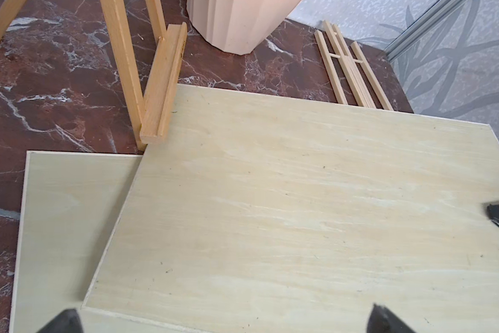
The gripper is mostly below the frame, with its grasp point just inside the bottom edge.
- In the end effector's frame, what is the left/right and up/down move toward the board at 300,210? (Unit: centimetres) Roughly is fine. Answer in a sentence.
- Shift 8 cm to the right and 10 cm down.
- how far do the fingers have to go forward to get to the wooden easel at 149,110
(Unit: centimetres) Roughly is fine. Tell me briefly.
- 27 cm.
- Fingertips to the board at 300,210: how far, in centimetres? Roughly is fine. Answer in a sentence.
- It measures 23 cm.
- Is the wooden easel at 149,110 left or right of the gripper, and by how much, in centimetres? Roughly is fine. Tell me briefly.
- Something like 9 cm to the left.
